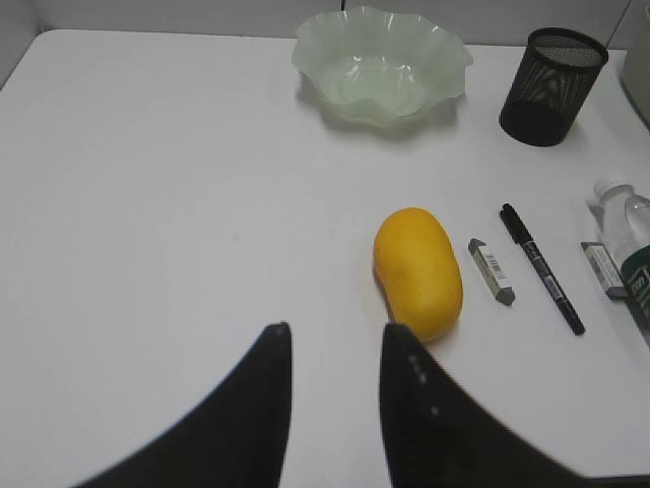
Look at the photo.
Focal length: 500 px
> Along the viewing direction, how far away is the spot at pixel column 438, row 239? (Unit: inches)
The camera is 16 inches from the spot at pixel column 438, row 239.
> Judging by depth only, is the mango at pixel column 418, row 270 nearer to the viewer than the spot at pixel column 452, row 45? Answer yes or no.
yes
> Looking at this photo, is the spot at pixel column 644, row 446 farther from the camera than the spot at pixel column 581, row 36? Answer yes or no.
no
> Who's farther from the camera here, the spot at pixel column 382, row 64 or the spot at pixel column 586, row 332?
It's the spot at pixel column 382, row 64.
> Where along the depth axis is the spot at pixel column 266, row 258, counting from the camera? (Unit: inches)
Approximately 17 inches.
